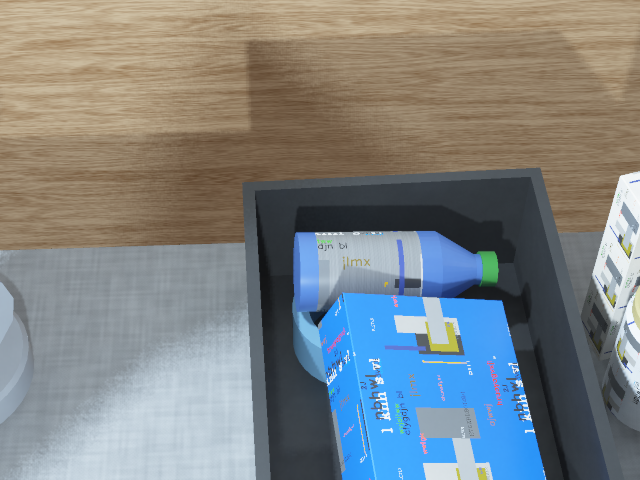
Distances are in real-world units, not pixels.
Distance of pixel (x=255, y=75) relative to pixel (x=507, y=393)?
Estimated: 614 mm.

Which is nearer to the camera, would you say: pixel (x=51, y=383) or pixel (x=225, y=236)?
Going with pixel (x=51, y=383).

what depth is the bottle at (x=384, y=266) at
It's about 989 mm away.

